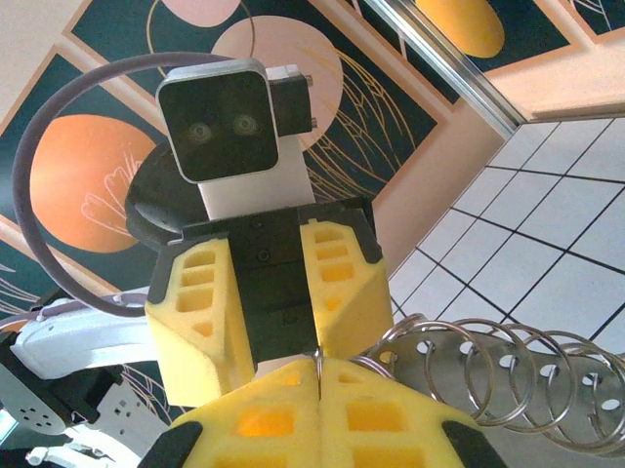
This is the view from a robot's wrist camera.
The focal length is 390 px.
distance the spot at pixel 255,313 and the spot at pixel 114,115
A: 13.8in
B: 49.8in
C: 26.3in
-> C: 26.3in
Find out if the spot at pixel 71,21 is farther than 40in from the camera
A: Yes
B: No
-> B: No
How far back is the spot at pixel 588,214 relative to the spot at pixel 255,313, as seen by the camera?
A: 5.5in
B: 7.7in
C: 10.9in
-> C: 10.9in
